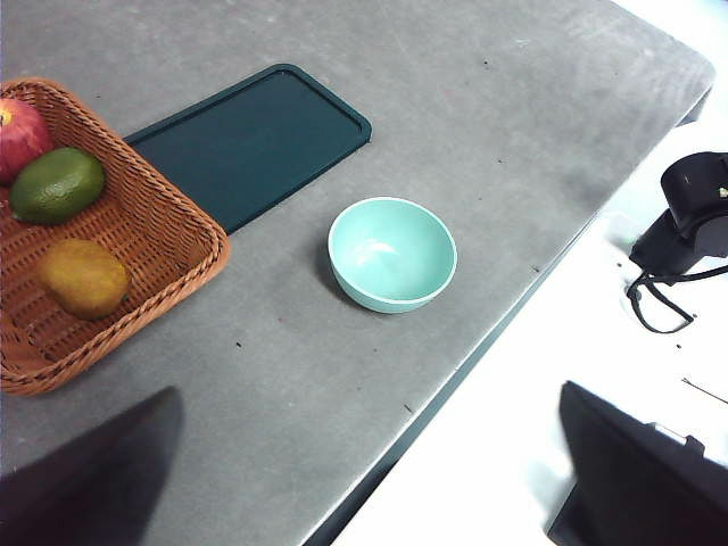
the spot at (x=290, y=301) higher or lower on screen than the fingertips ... higher
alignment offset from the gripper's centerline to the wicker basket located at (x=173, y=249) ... 181 millimetres left and 72 millimetres down
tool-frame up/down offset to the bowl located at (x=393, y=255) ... 96 millimetres down
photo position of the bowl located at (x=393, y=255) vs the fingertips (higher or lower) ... higher
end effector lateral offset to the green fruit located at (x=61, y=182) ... 267 millimetres left
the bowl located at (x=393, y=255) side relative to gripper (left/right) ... right
